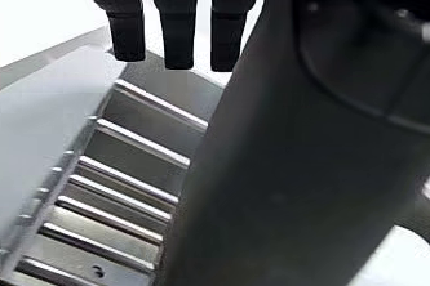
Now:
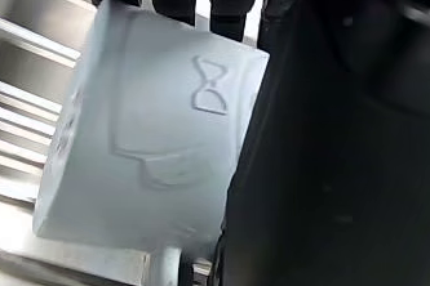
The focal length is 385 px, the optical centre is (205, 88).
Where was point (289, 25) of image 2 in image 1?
on the gripper
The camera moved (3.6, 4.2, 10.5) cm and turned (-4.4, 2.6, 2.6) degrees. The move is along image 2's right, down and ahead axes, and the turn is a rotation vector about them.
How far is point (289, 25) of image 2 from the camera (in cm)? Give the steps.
In image 1: it moves with the camera, so can't triangulate
Estimated depth ≈ 5.6 cm
